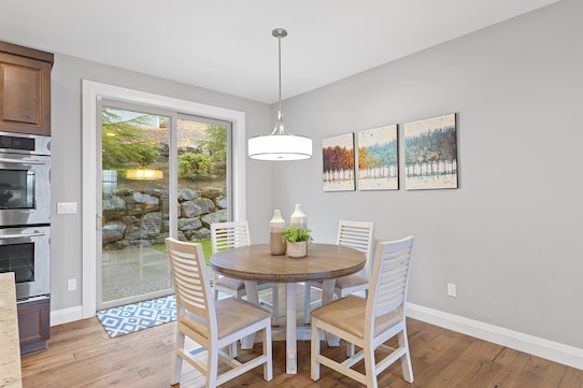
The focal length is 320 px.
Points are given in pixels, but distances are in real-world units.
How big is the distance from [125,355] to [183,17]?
8.76 feet

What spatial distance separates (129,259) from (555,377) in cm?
395

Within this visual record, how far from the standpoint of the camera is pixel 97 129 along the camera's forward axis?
342cm

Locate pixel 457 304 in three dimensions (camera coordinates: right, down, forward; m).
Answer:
(1.48, 0.99, 2.86)

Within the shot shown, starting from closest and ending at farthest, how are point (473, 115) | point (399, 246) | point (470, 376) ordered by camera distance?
point (399, 246) → point (470, 376) → point (473, 115)

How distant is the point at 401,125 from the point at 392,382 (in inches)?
90.3

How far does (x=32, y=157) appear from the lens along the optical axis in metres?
2.59

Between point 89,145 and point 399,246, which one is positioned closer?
point 399,246

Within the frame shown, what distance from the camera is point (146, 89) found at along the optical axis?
11.9ft

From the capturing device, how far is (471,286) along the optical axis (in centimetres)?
277

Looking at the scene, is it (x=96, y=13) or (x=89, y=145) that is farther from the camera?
(x=89, y=145)

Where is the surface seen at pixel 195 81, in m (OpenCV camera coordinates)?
(-1.15, -1.36, 3.85)

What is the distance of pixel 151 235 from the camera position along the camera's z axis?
150 inches

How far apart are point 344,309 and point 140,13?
2636mm

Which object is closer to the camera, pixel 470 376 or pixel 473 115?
pixel 470 376

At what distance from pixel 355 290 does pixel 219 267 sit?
1.17m

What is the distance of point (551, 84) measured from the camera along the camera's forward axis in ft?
7.72

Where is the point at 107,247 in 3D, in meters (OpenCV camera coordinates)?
(-2.01, 0.59, 3.54)

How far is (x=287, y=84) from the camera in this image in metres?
4.00

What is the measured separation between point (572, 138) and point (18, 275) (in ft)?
14.0

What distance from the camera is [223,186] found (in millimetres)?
4497

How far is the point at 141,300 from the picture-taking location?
146 inches

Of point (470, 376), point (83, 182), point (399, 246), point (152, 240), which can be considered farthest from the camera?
point (152, 240)
